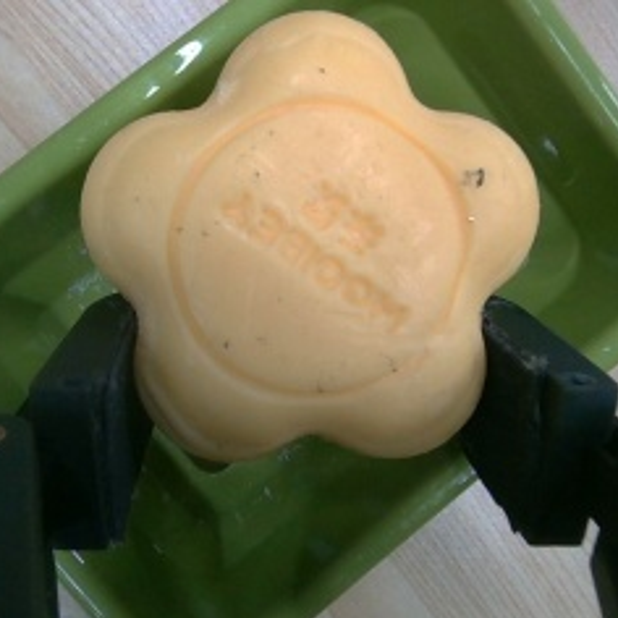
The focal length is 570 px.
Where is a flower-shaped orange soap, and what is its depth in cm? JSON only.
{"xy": [310, 210], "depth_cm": 6.6}
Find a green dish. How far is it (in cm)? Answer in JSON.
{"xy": [257, 535], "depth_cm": 11.8}
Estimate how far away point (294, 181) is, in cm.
6.6
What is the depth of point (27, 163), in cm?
9.0
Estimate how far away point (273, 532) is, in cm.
11.7
